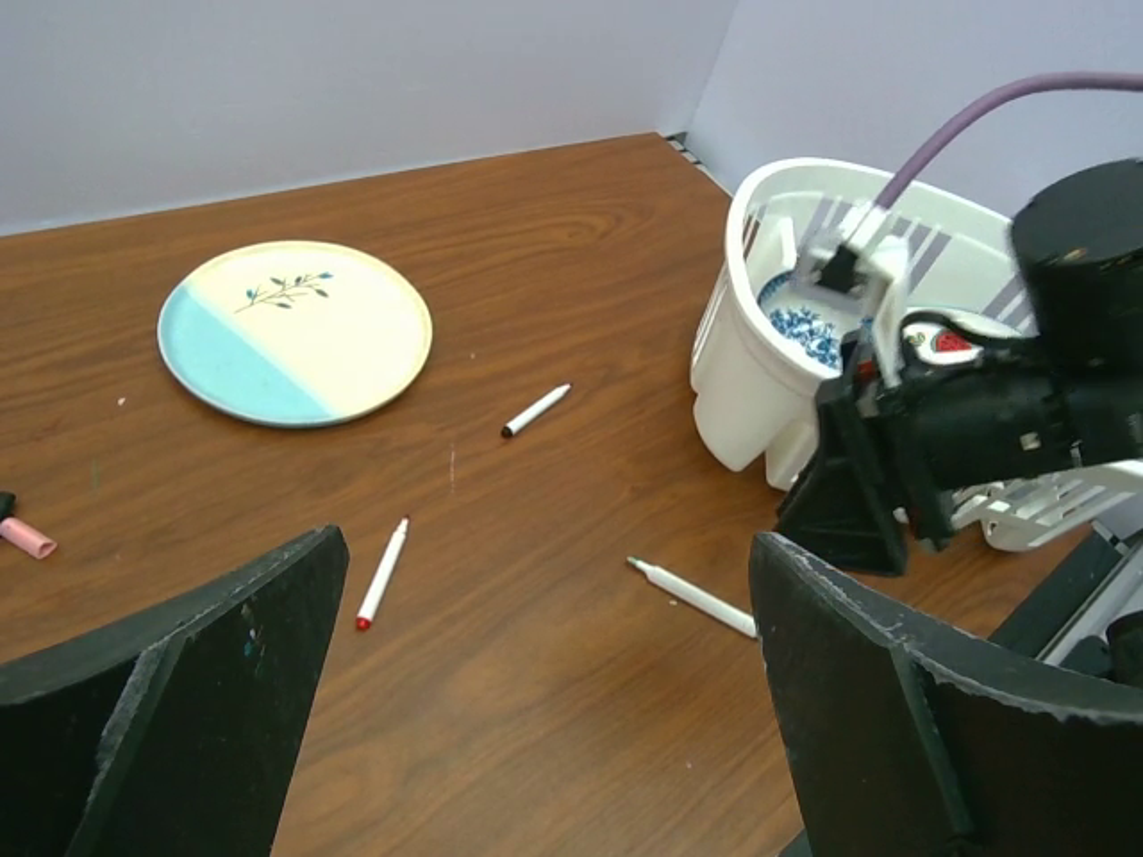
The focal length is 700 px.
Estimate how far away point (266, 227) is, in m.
0.646
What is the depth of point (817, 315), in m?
0.676
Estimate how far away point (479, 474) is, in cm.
53.7
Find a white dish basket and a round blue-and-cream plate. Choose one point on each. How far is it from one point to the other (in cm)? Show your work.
White dish basket: at (756, 379), depth ≈ 51.2 cm
Round blue-and-cream plate: at (292, 334), depth ≈ 56.6 cm
Offset across the image ≈ 36.7 cm
Depth offset = 56.6 - 51.2 = 5.4 cm
Straight-line distance = √(offset across the image² + depth offset²) = √(36.7² + 5.4²) = 37.1 cm
